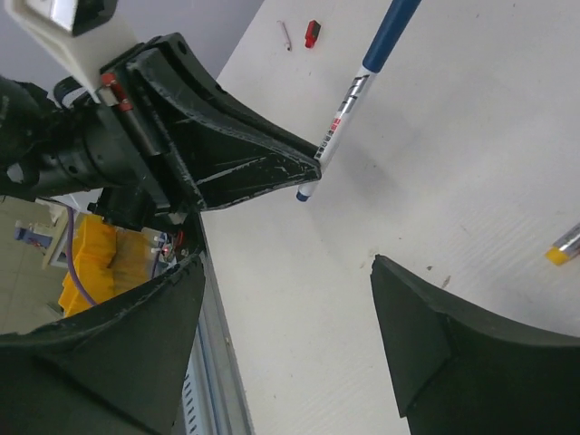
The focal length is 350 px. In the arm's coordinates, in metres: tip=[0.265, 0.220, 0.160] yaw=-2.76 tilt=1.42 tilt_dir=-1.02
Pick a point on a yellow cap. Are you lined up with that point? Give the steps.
Yellow cap: pixel (555, 254)
Going straight down, the gripper lands at: (446, 311)
Gap right in the image ≈ 0.070 m
Gap up in the image ≈ 0.019 m
Image right, in the arm's axes = (cos(yaw), sin(yaw)) = (cos(-2.76), sin(-2.76)) = (-0.928, -0.372)
Image up, in the arm's axes = (-sin(yaw), cos(yaw)) = (0.372, -0.928)
Move = gap right × image right + gap up × image up = 0.070 × (-0.928, -0.372) + 0.019 × (0.372, -0.928) = (-0.058, -0.044) m
Target = tip + move = (0.265, 0.220) + (-0.058, -0.044) = (0.207, 0.176) m
Distance to move = √((-0.058)² + (-0.044)²) = 0.073 m
Lined up (within 0.02 m)? 0.073 ≥ 0.02, so no
